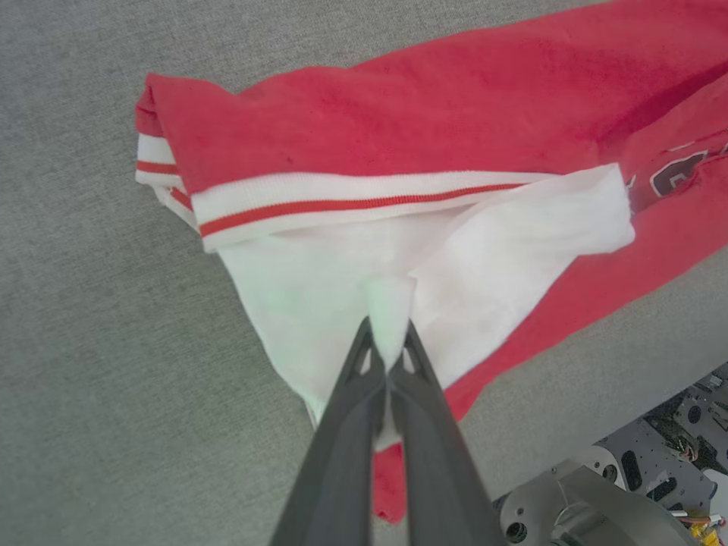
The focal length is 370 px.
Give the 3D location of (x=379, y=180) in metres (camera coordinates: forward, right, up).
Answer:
(0.149, 0.006, 0.038)

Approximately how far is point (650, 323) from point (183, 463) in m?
0.258

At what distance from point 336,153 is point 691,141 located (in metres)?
0.201

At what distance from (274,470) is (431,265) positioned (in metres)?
0.121

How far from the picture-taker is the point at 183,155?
0.129 m

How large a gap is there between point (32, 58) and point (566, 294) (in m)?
0.256

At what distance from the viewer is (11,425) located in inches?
6.13

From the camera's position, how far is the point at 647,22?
0.568 ft

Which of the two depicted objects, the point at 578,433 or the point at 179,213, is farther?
the point at 578,433

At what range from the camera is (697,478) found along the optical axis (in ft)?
1.637

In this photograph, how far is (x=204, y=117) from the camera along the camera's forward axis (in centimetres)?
13.0

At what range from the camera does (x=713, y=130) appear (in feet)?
0.623

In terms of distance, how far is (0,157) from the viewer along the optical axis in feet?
0.480

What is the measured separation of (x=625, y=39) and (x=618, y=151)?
0.182 ft

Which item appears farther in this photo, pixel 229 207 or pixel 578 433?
pixel 578 433

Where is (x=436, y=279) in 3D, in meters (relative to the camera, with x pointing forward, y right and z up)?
(0.149, 0.029, -0.003)

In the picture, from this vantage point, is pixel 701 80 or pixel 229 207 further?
pixel 701 80

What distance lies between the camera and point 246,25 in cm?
15.2

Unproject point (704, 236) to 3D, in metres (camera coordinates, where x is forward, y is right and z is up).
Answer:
(0.201, 0.203, 0.022)

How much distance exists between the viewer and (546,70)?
6.54 inches

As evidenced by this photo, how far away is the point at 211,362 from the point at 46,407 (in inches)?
2.63
